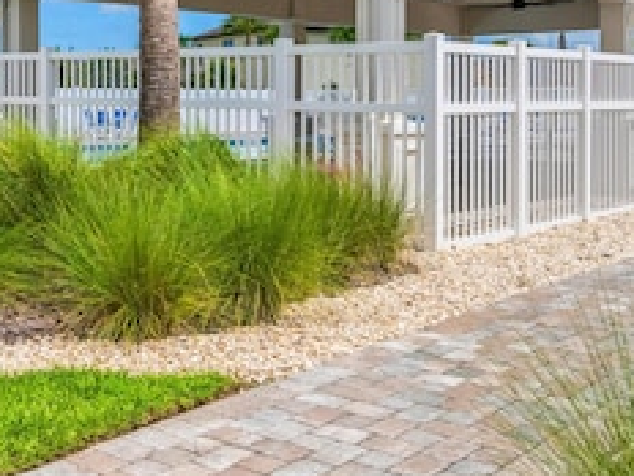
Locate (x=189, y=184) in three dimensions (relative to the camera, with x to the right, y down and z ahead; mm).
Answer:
(-858, -361, 6660)

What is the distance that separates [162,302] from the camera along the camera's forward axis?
5.77 metres

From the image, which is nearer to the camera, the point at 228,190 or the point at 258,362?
the point at 258,362

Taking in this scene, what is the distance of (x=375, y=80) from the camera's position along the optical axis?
894cm

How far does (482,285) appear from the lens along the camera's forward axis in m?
7.48

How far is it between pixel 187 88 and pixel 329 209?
3.33 m

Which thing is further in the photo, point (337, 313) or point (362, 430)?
point (337, 313)

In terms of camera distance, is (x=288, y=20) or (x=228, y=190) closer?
(x=228, y=190)

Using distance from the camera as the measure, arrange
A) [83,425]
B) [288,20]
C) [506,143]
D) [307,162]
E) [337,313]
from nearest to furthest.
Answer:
[83,425] → [337,313] → [307,162] → [506,143] → [288,20]

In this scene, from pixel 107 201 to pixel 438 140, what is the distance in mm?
3372

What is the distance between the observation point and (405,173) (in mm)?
8825

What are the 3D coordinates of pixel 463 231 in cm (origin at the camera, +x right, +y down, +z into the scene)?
(129, -9, 932)

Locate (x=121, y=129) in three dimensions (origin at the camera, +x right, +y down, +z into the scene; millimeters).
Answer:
(-2179, -1199, 10903)

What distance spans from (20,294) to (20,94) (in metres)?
6.21

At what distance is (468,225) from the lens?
9361 mm

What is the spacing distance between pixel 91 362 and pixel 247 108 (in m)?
4.64

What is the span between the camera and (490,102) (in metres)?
9.32

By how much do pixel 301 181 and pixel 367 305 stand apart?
102 centimetres

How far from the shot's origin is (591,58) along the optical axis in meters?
10.8

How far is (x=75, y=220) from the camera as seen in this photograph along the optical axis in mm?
6313

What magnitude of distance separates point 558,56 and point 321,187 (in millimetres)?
3972

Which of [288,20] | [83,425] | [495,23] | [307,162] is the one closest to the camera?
[83,425]

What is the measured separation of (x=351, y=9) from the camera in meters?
19.3
